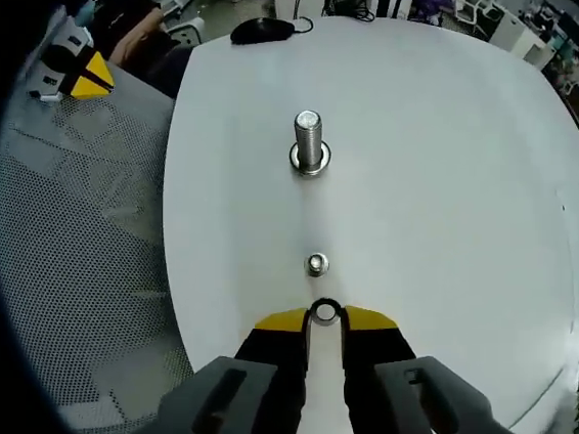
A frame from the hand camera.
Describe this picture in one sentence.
A gripper with black and yellow fingers reaches over a white rounded tabletop where metal bolts are standing, with a grey mesh surface to the left.
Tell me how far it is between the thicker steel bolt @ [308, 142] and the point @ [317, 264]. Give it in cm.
approximately 9.4cm
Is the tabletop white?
Yes, it is white.
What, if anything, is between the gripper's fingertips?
A small round metal piece appears to be between the fingertips.
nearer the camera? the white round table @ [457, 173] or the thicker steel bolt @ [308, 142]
the thicker steel bolt
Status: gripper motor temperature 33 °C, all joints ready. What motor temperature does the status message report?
33 °C
